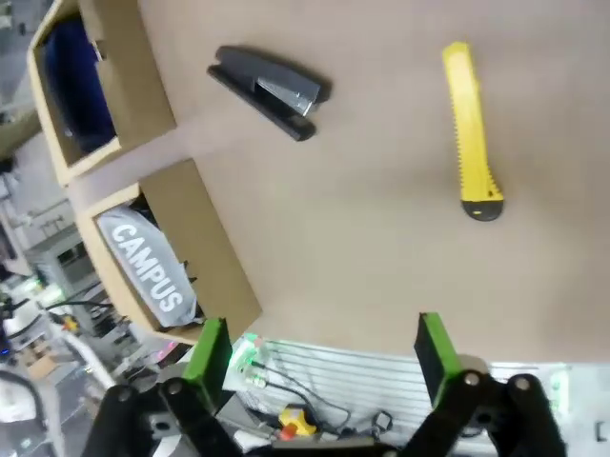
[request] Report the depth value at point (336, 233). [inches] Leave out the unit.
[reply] 14.0
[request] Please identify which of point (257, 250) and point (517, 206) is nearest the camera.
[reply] point (517, 206)
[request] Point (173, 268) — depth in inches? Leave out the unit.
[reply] 18.7
